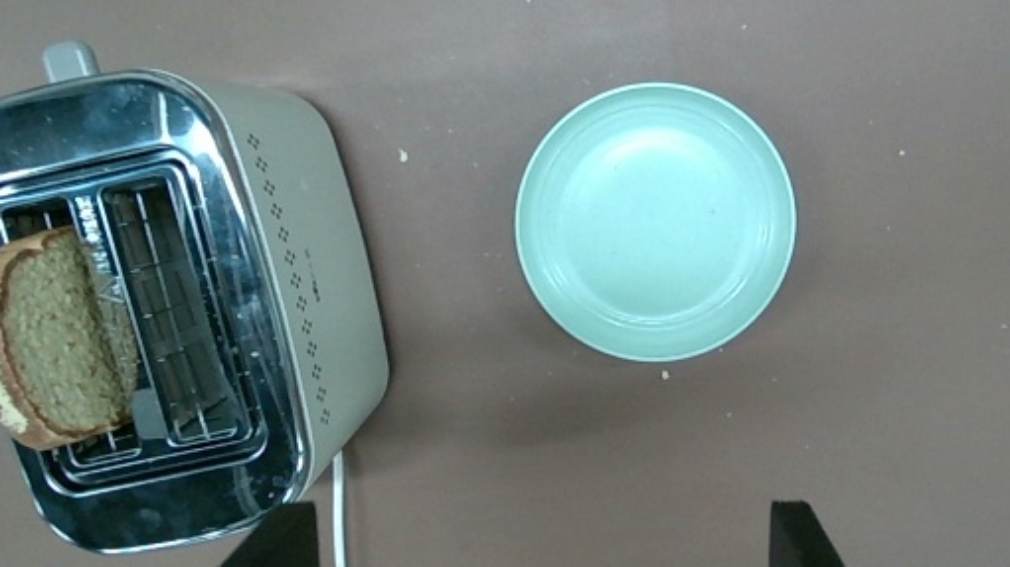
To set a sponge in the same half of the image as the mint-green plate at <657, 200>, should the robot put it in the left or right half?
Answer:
Right.
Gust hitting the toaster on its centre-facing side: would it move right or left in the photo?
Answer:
Left.
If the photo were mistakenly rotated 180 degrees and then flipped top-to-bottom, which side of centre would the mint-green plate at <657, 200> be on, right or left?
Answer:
Left.
